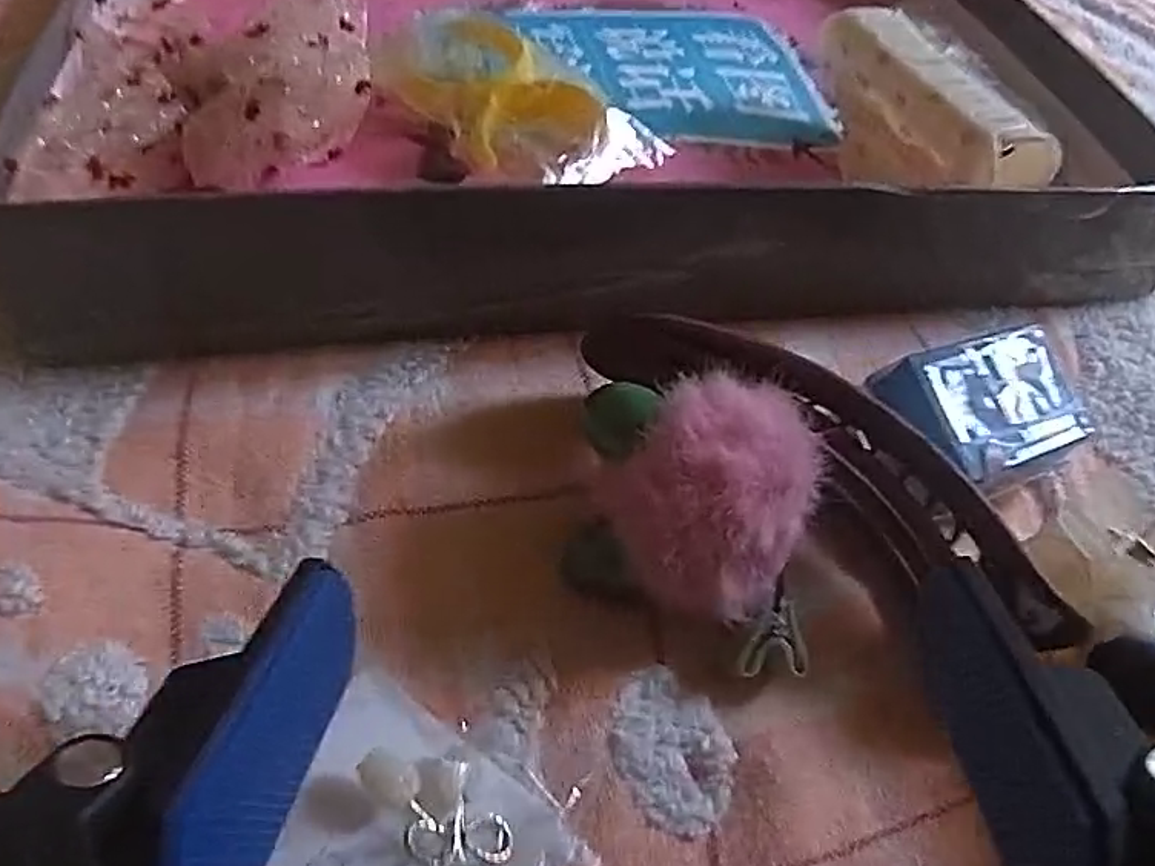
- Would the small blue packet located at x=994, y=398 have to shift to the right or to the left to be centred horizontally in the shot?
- left
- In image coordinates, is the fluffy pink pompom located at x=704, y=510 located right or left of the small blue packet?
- left
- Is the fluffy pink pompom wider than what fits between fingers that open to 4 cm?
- nope
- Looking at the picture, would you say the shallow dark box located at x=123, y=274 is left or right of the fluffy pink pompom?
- left
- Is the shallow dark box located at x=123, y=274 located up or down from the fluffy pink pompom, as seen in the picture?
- up
